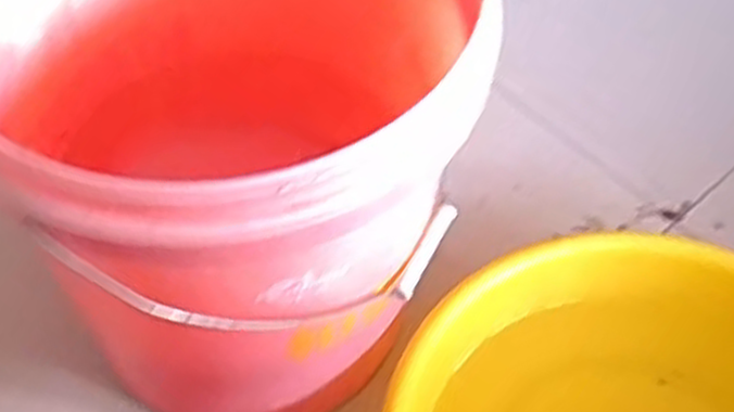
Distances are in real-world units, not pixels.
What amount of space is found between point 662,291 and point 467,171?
0.218 metres

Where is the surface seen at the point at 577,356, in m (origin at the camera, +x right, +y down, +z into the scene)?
(0.163, 0.117, 0.701)

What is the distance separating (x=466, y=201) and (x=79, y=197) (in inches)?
18.99

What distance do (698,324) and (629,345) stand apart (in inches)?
2.08

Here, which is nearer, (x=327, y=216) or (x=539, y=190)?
(x=327, y=216)

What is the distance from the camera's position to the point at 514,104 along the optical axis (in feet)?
2.806

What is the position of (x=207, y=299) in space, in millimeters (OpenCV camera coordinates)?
(-84, 49, 450)

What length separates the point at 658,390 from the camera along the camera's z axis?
0.693 meters

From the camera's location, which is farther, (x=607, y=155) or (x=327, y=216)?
(x=607, y=155)

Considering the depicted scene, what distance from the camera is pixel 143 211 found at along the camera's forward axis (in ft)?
1.226

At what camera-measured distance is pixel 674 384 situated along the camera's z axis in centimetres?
68.9

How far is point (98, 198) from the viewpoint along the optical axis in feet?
1.212

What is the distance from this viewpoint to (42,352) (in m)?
0.701

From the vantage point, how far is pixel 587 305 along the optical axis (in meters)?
0.686

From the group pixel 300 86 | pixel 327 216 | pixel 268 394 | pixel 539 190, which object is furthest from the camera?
pixel 539 190

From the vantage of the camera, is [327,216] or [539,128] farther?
[539,128]

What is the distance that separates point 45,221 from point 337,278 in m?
0.165

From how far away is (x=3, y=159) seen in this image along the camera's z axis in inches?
14.46

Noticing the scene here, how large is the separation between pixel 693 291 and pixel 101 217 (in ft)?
1.491

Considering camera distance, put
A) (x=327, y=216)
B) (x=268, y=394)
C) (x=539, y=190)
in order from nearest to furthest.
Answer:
(x=327, y=216), (x=268, y=394), (x=539, y=190)

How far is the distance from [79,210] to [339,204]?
0.116 metres

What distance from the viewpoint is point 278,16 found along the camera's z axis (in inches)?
26.12

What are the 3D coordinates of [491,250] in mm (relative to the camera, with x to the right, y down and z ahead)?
(108, 39, 775)
